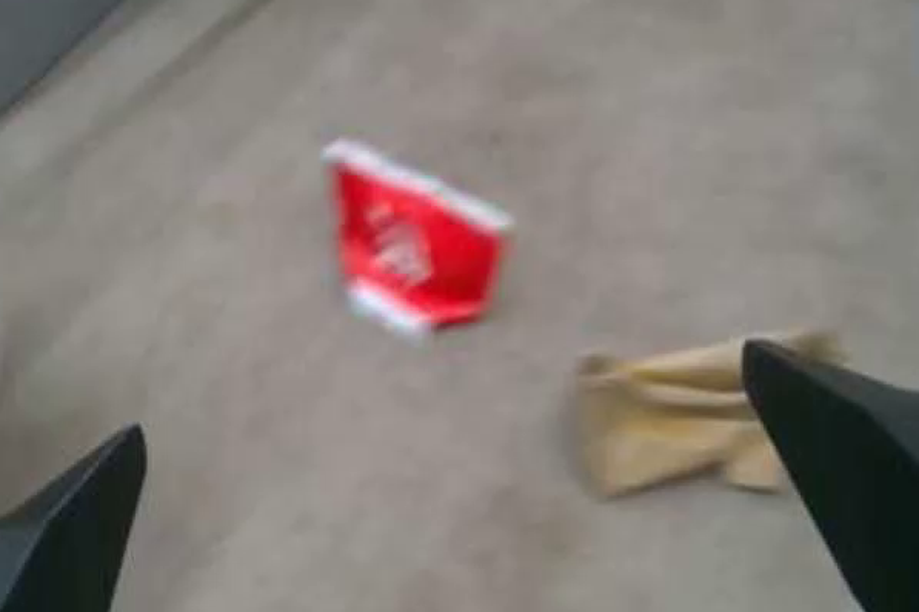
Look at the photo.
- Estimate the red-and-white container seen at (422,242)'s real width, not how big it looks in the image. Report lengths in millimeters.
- 141 mm
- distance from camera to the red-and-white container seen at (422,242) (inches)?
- 24.0 in
